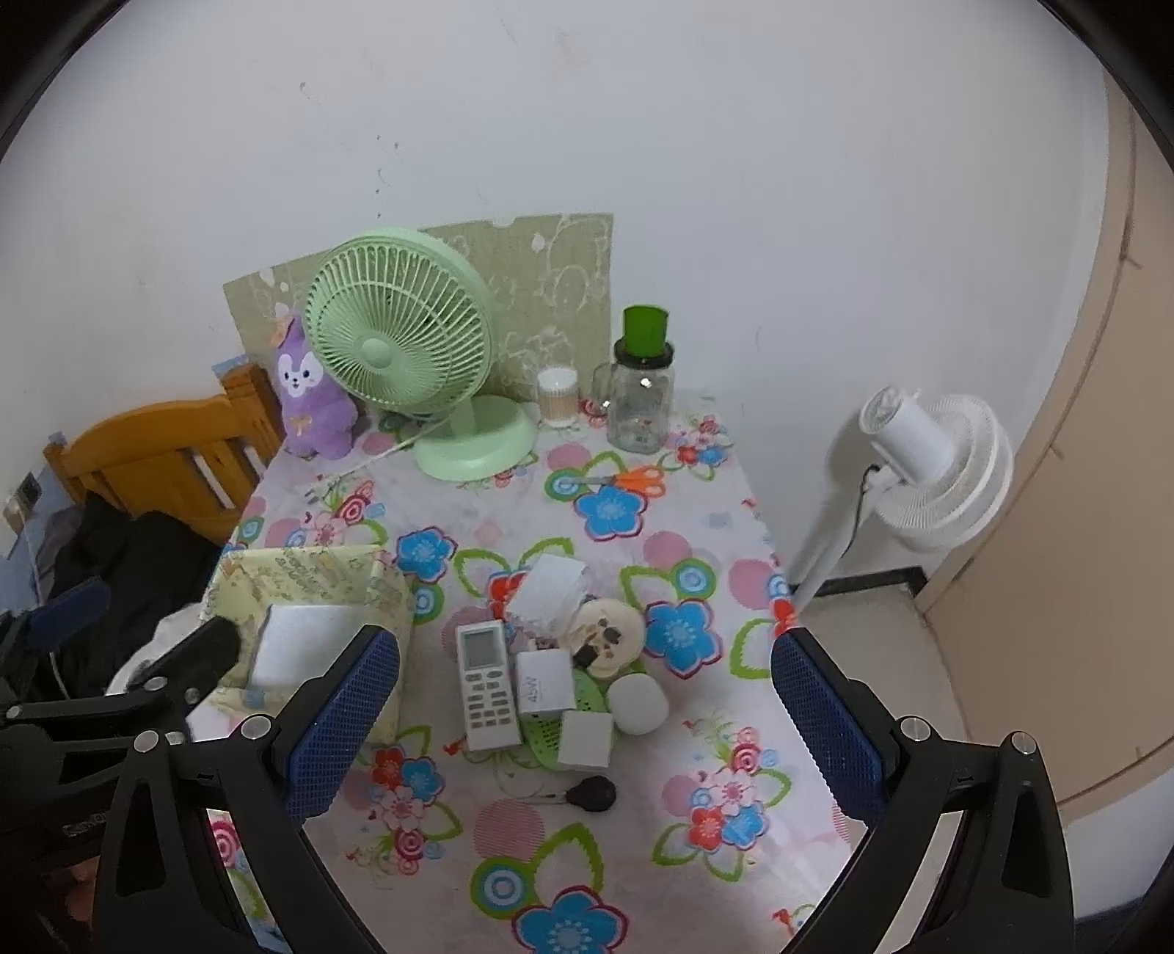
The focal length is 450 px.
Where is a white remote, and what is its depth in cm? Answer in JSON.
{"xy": [486, 686], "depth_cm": 36.0}
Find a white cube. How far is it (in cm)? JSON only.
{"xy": [588, 739], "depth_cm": 31.5}
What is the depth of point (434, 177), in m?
0.435
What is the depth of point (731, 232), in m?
0.507
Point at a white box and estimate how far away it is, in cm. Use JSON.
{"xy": [548, 587], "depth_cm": 41.8}
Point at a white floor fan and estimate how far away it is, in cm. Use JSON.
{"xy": [924, 458], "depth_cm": 55.0}
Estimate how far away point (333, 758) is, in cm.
7.3
